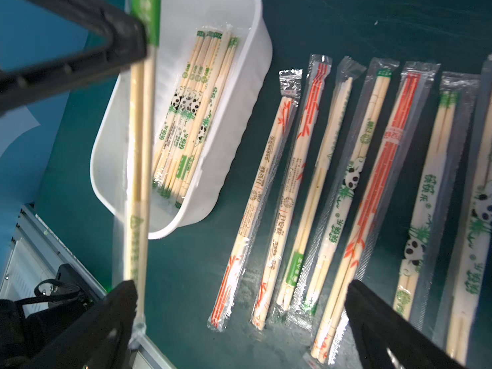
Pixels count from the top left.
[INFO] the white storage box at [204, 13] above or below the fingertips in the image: Above
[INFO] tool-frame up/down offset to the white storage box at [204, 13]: Up by 13.1 centimeters
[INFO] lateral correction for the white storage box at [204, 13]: Left
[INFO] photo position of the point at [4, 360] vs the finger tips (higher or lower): Lower
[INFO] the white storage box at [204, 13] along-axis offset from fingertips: 28.7 centimeters
